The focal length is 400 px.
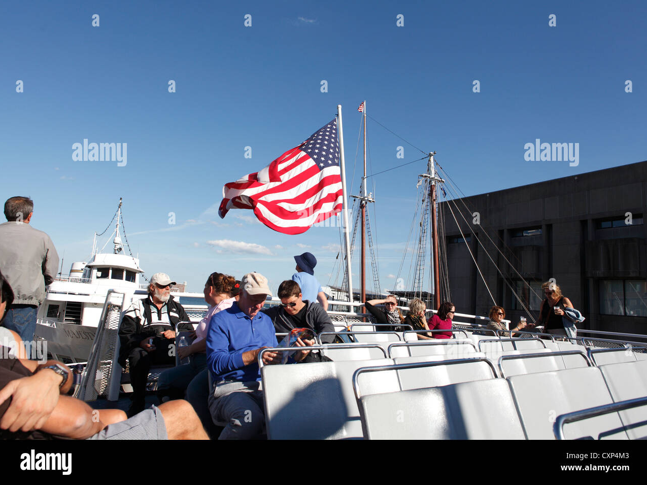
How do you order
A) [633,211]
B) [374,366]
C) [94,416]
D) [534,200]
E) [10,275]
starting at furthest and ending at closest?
[534,200] → [633,211] → [10,275] → [374,366] → [94,416]

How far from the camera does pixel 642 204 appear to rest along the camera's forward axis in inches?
944

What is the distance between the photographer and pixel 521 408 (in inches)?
89.8

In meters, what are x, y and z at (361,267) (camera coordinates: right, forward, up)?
(2.72, 28.60, -1.76)

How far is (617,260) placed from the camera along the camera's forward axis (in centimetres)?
2438

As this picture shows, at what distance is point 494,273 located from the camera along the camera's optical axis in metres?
30.0

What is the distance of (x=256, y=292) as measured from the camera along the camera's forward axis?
331 centimetres

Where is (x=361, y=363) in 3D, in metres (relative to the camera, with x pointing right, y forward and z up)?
(0.29, 3.00, -0.91)

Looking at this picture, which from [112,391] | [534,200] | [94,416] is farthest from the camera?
[534,200]

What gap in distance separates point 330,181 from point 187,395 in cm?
601

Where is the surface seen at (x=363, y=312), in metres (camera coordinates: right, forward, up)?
(0.99, 9.94, -1.75)

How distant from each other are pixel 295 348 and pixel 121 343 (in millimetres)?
2990

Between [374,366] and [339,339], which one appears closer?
[374,366]

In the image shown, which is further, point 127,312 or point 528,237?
point 528,237

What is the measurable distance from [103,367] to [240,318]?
2.90 meters

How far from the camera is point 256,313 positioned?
11.6 feet

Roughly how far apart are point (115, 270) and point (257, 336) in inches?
712

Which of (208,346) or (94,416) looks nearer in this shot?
(94,416)

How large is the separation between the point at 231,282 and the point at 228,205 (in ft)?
14.2

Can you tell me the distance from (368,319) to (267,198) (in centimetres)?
332

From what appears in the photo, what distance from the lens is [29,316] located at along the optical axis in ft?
12.9

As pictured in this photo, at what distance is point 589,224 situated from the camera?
1024 inches

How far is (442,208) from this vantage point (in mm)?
34187
